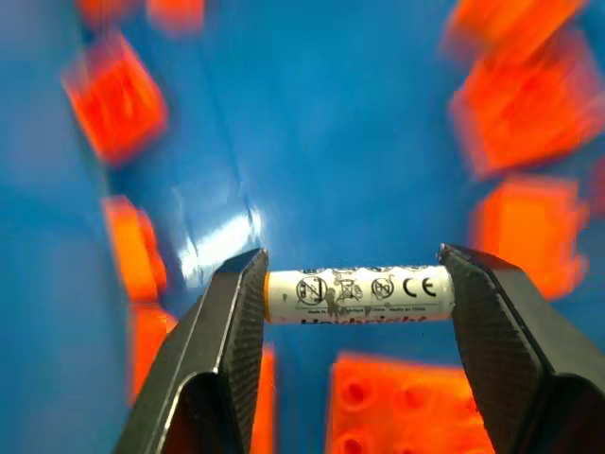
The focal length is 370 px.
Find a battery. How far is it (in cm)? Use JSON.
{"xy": [357, 294], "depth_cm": 9.4}
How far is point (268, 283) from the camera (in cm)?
9.9
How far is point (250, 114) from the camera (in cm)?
16.4
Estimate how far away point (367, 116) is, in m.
0.153
